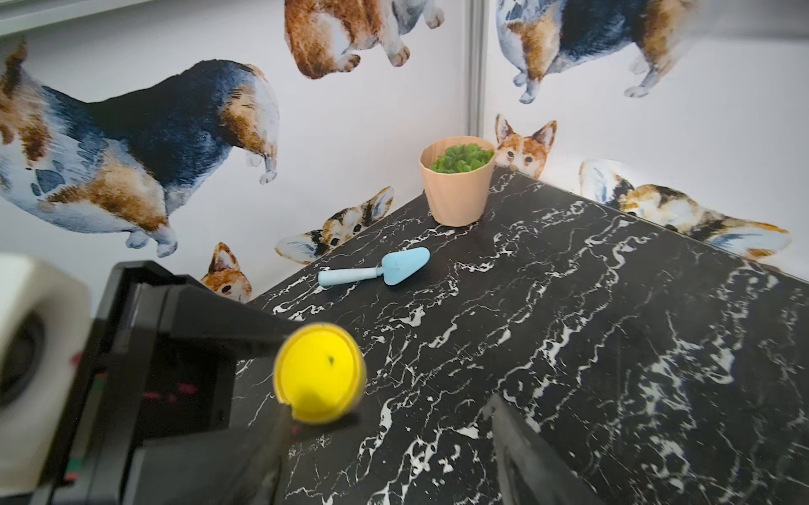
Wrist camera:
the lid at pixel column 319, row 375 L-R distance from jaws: Left: 2.6cm
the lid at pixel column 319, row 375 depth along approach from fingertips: 0.7cm
